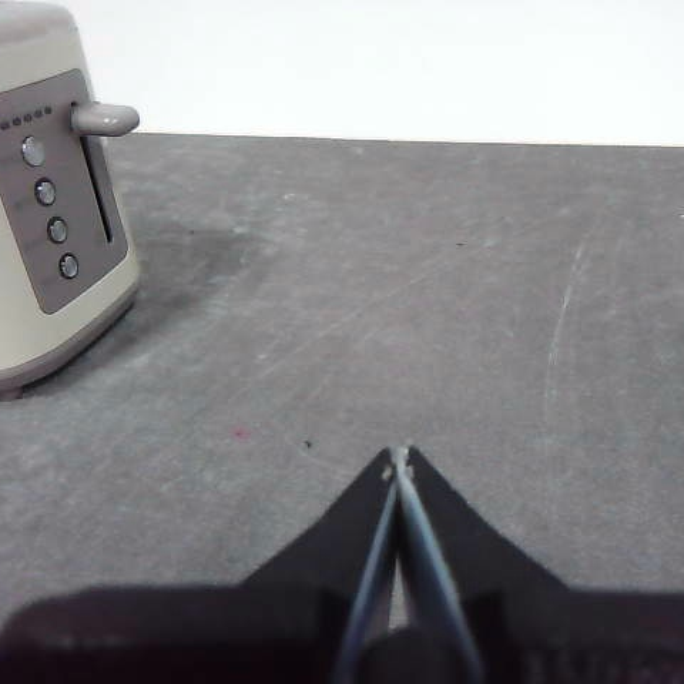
<question>In the image from the wrist camera, what shift lines the gripper up on the toaster seen at 17,213?
(A) 19cm right, 2cm up
(B) 19cm left, 2cm up</question>
<answer>B</answer>
<question>depth from camera for the toaster seen at 17,213
(A) 31cm
(B) 48cm
(C) 21cm</question>
<answer>A</answer>
